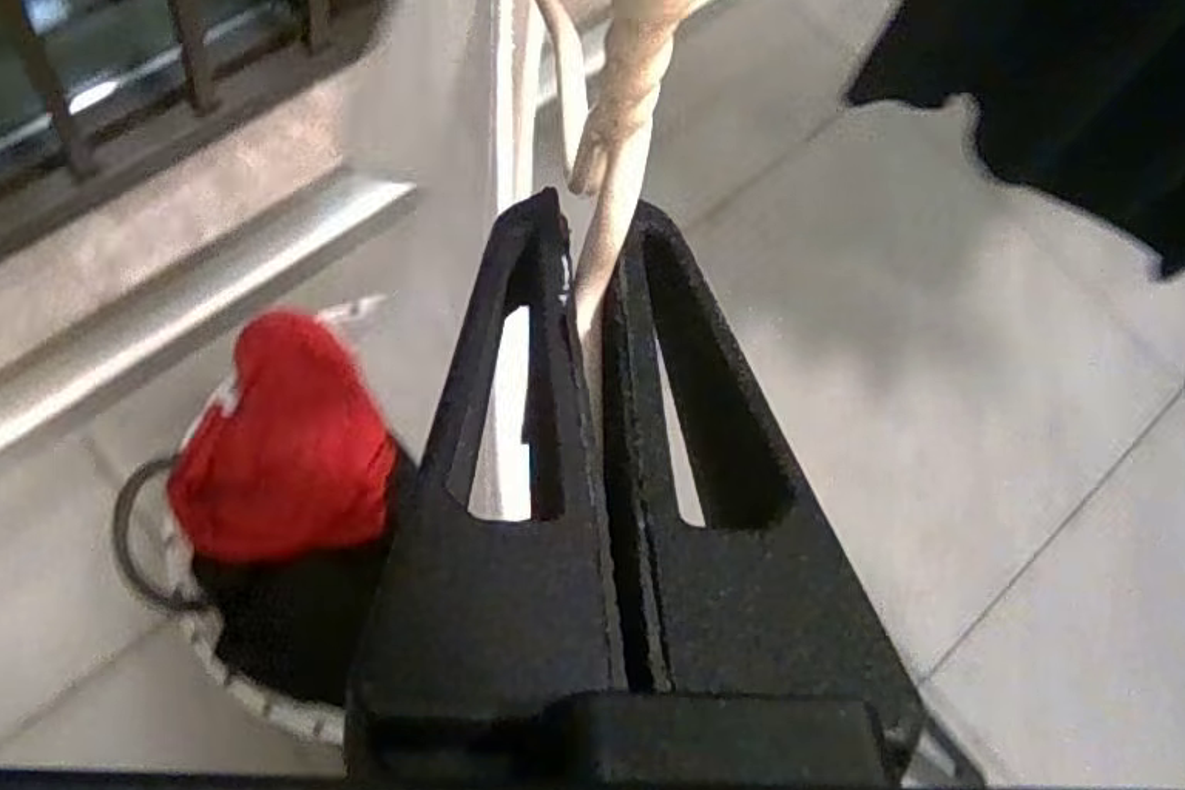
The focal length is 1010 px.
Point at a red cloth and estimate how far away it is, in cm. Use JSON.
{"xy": [281, 471], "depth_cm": 77.3}
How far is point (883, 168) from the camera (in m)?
1.32
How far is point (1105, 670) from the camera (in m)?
1.14
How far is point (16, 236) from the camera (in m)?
0.89
